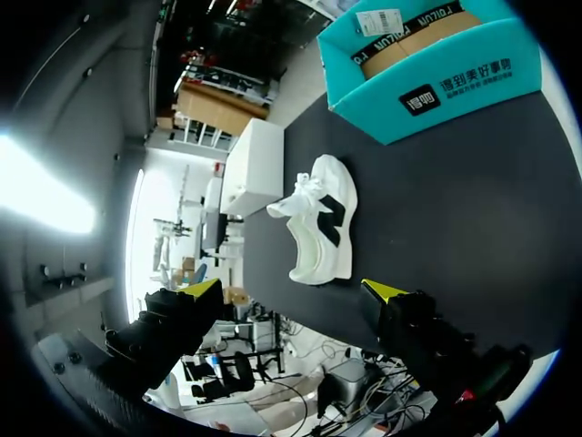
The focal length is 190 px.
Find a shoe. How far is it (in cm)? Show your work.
Location: (322, 204)
Endpoints: (303, 174), (337, 277)
Apparent size = sqrt((337 - 303)^2 + (277 - 174)^2) = 108 px
Physical size: about 23.5 cm
Distance = focal length * physical size / apparent size = 190 * 23.5 / 108 = 41.3 cm
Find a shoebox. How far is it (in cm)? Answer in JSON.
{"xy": [375, 68], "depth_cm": 34.9}
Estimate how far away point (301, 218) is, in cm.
37.4
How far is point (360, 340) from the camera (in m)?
0.32
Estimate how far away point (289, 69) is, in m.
2.78
